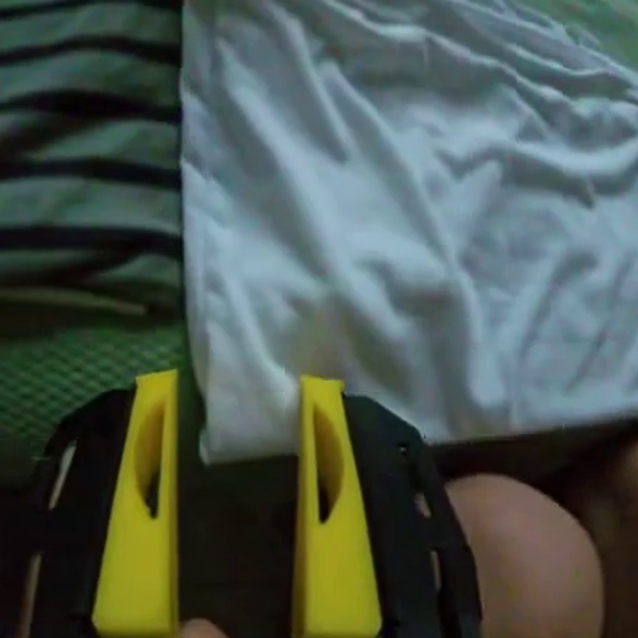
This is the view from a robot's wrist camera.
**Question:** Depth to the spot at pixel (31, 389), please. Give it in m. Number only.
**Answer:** 0.175

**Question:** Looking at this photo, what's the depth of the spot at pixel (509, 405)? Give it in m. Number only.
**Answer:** 0.265

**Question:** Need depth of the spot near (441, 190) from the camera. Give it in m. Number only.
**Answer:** 0.265

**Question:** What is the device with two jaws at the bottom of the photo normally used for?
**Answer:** Gripping and picking up objects

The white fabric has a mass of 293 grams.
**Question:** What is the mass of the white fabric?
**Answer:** The white fabric has a mass of 293 grams.

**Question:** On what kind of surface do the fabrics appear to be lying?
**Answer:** A green, textured surface

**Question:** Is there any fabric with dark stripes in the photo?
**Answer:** Yes, there is fabric with dark stripes on the left.

